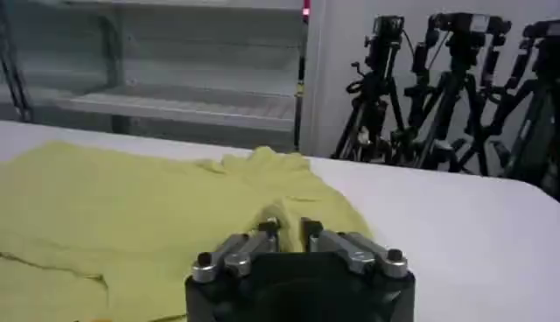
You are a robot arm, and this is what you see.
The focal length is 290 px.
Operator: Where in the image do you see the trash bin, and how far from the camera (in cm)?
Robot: no trash bin visible
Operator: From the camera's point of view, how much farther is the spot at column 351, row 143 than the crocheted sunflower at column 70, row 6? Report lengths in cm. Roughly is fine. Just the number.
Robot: not in the image
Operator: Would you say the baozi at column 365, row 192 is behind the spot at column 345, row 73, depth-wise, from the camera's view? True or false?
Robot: no baozi in view
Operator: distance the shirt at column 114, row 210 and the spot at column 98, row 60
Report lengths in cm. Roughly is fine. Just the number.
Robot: 122
